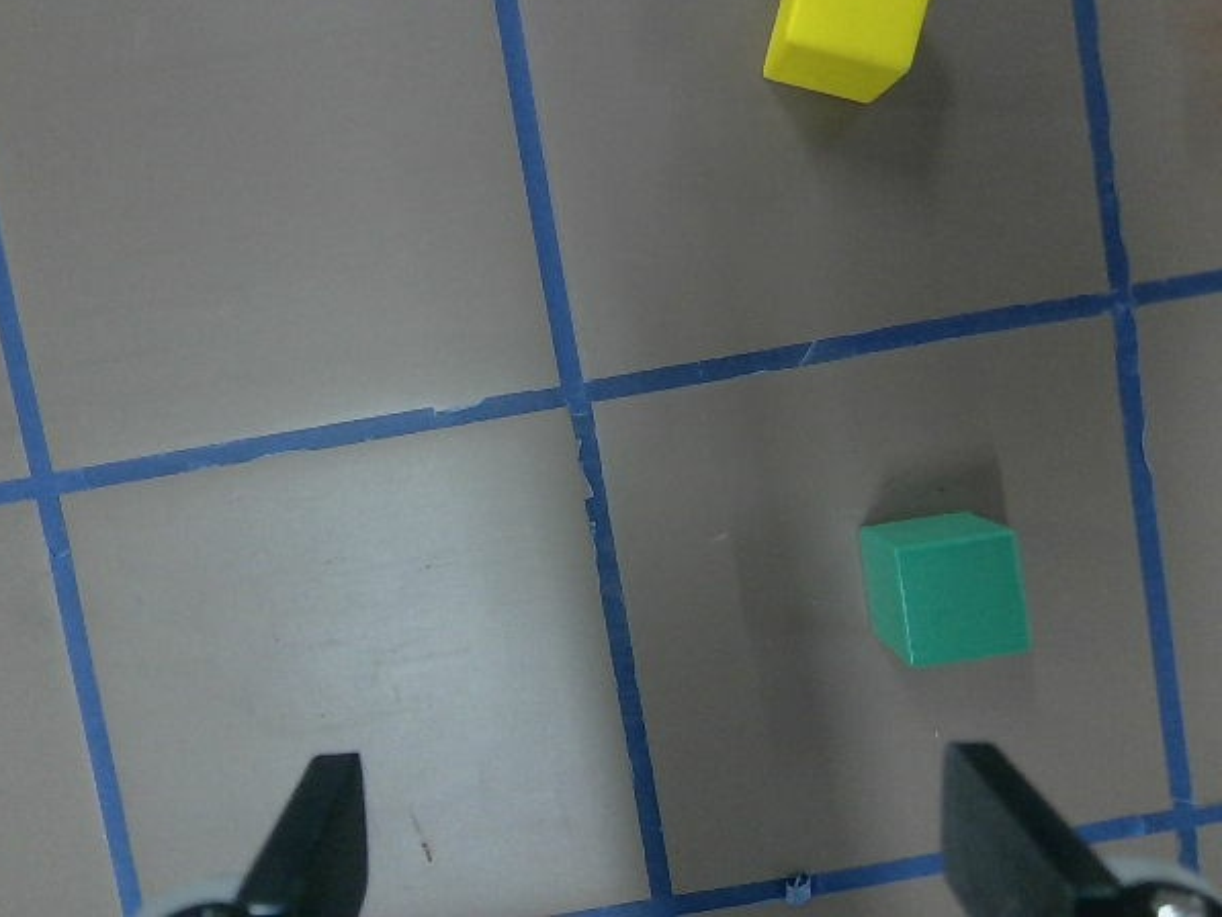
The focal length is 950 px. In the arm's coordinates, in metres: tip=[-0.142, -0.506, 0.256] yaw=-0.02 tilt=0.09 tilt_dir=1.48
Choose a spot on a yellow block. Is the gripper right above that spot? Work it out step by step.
Yellow block: pixel (846, 31)
Where the gripper would land: (603, 544)
Error right in the image ≈ 0.094 m
Error up in the image ≈ 0.199 m
Image right, in the arm's axes = (cos(yaw), sin(yaw)) = (cos(-0.02), sin(-0.02)) = (1.000, -0.020)
Image up, in the arm's axes = (-sin(yaw), cos(yaw)) = (0.020, 1.000)
Move = error right * image right + error up * image up = 0.094 * (1.000, -0.020) + 0.199 * (0.020, 1.000) = (0.098, 0.197) m
New position = tip + move = (-0.142, -0.506) + (0.098, 0.197) = (-0.044, -0.309) m
Length of the move = sqrt(0.098^2 + 0.197^2) = 0.220 m
Lined up (within 0.02 m)? 0.220 >= 0.02, so no
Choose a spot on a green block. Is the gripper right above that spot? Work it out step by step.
Green block: pixel (946, 598)
Where the gripper would land: (603, 544)
Error right in the image ≈ 0.130 m
Error up in the image ≈ -0.017 m
Image right, in the arm's axes = (cos(yaw), sin(yaw)) = (cos(-0.02), sin(-0.02)) = (1.000, -0.020)
Image up, in the arm's axes = (-sin(yaw), cos(yaw)) = (0.020, 1.000)
Move = error right * image right + error up * image up = 0.130 * (1.000, -0.020) + (-0.017) * (0.020, 1.000) = (0.130, -0.020) m
New position = tip + move = (-0.142, -0.506) + (0.130, -0.020) = (-0.012, -0.526) m
Length of the move = sqrt(0.130^2 + (-0.020)^2) = 0.132 m
Lined up (within 0.02 m)? 0.132 >= 0.02, so no
